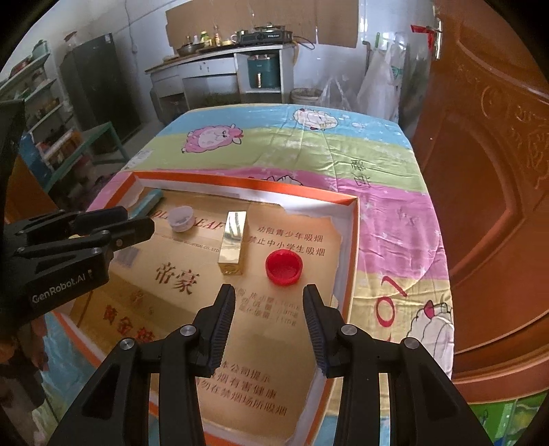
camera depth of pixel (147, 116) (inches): 81
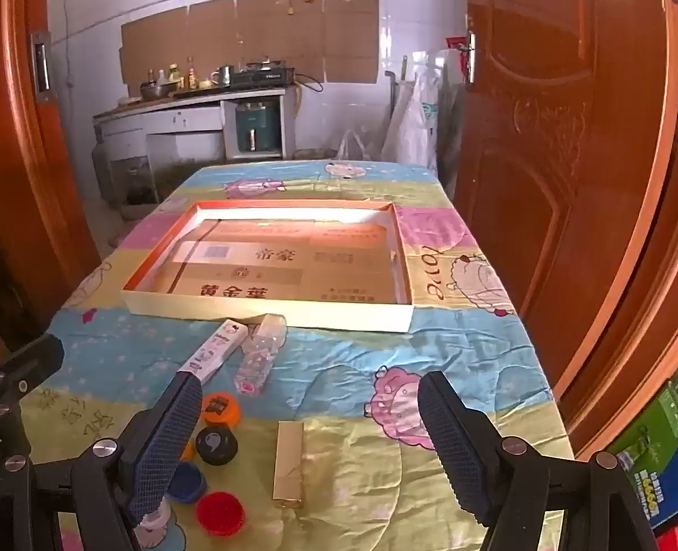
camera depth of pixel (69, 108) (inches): 76
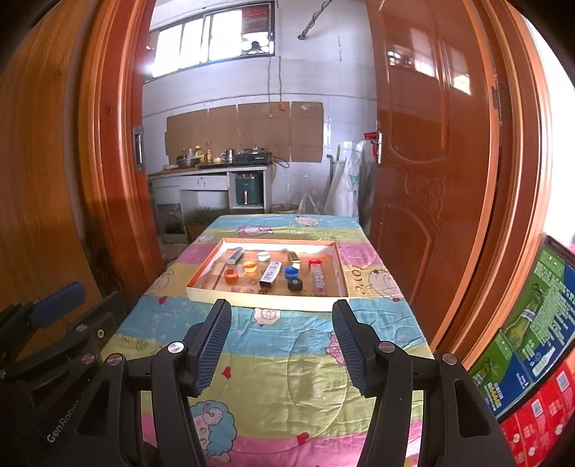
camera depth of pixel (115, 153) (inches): 12
